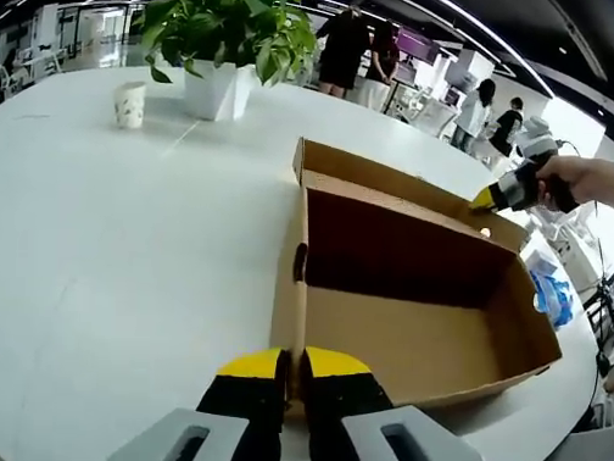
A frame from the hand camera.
For the log: distance between the lid at pixel (384, 182) and the potted plant at pixel (219, 37)? [meters]

0.353 meters.

For the log: distance between the paper cup at pixel (128, 104) and the brown cardboard shoe box at pixel (407, 335)? [meters]

0.533 meters.

For the log: distance between the spot at (191, 65) and the white table at pixel (78, 261)? [meters]

0.353 meters.

For the log: distance between the spot at (195, 361) and the spot at (489, 190)? [meters]

0.419 meters.

For the log: distance between the spot at (418, 384) and the spot at (130, 372)? [meters]

0.232 meters.

For the log: distance between the spot at (91, 128) and the spot at (155, 75)? [meters]

0.175 meters.

How far is the brown cardboard shoe box at pixel (407, 335) from where the picture was taken? [meters]

0.213 meters.

Taking the white table at pixel (78, 261) as the reference, how far behind it is the lid at pixel (384, 182) in depth? [meters]

0.171 meters.

